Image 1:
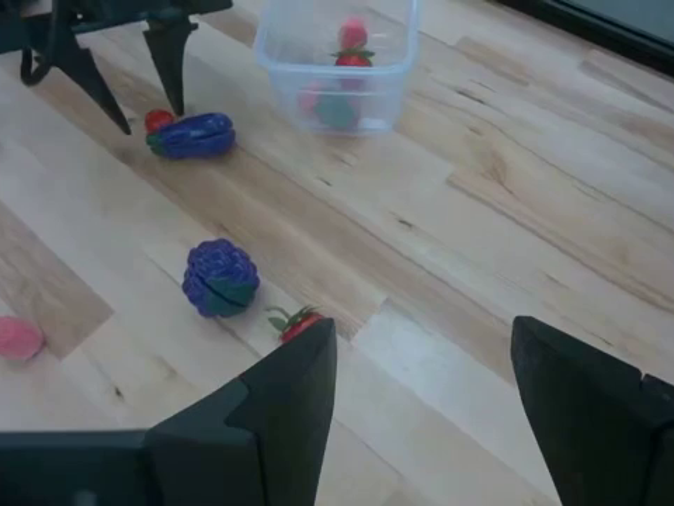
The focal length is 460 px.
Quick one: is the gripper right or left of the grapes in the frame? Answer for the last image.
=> Right
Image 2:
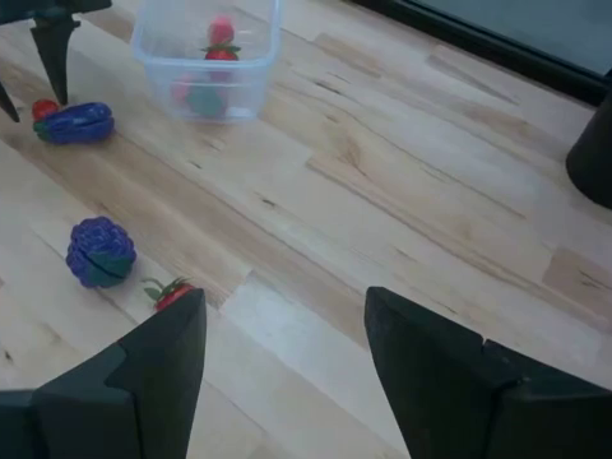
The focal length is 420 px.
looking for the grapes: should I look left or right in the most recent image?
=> Left
